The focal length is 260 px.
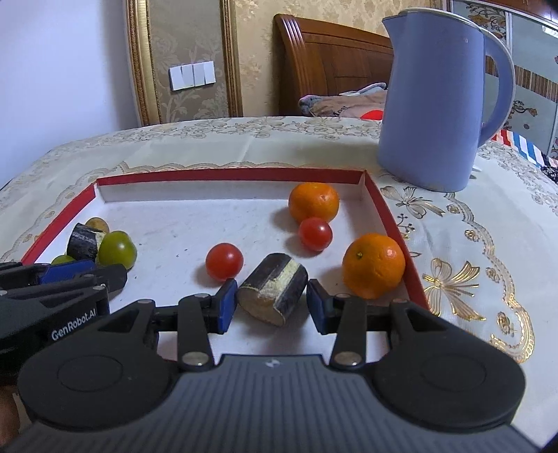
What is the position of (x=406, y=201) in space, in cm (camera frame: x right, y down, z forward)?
(15.1, -2.1, 26.2)

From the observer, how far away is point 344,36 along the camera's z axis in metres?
1.106

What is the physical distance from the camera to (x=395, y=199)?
0.265 metres

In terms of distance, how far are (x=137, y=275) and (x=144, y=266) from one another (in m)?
0.011

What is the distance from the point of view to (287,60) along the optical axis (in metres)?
0.997

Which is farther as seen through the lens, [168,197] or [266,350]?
[168,197]

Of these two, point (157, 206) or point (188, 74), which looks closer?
point (157, 206)

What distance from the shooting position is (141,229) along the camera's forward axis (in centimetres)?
23.9

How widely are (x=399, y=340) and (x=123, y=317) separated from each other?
0.090 metres

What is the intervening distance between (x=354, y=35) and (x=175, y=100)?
3.518 ft

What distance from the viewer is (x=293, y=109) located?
108.6cm

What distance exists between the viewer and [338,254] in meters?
0.201

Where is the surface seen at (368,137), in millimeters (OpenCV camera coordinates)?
(174, -149, 428)

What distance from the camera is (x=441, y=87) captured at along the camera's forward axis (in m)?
0.224

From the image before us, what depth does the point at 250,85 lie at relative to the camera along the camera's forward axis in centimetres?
101.3

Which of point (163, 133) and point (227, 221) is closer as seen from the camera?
point (227, 221)

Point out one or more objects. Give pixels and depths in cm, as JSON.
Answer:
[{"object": "red-rimmed tray", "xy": [379, 206], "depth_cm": 20.8}, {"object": "blue kettle", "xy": [435, 104], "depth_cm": 23.8}]

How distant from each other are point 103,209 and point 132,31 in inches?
28.97
